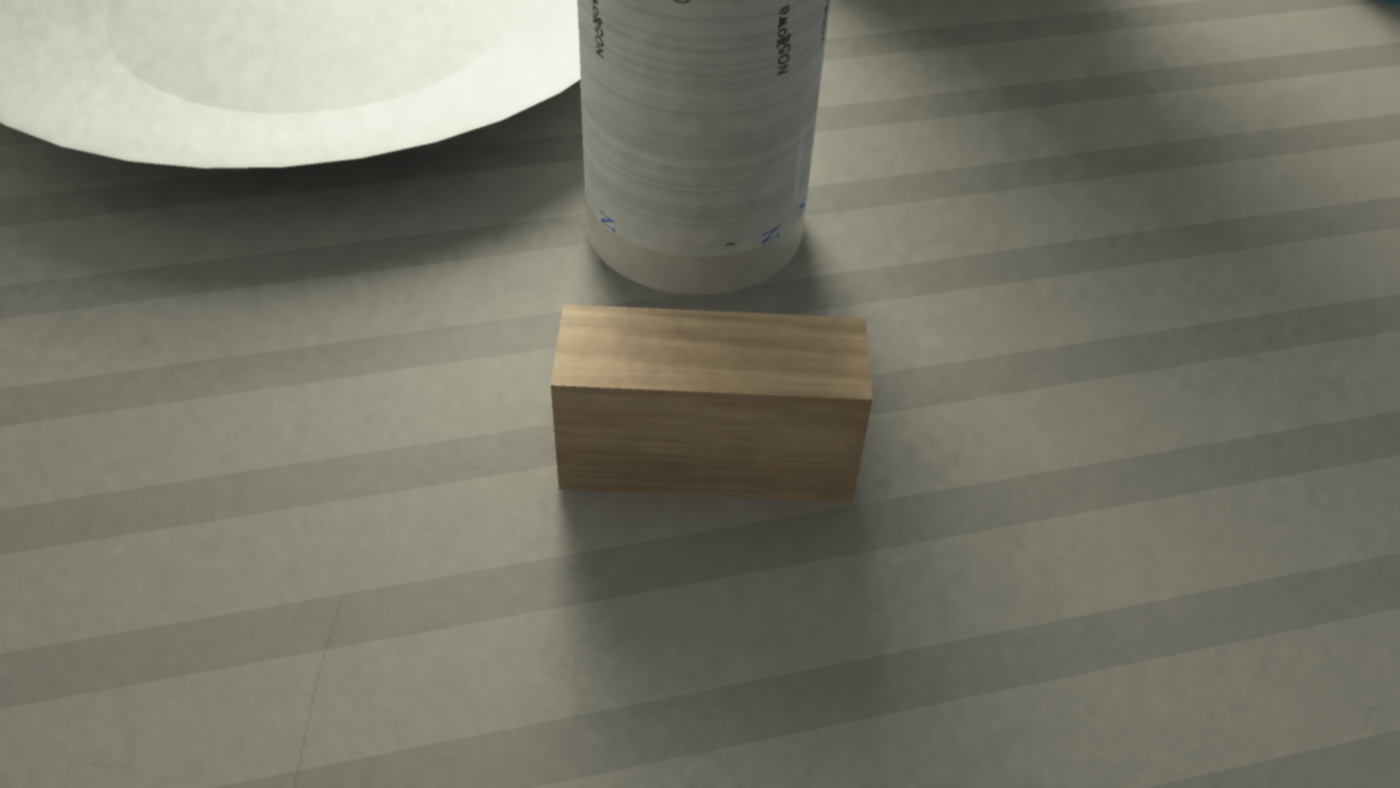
Taking its longest dimension, the block at (710, 403) measures about 77mm.
Looking through the camera, the block at (710, 403) is about 301mm away.
The span of the block at (710, 403) from edge to edge is 48mm.
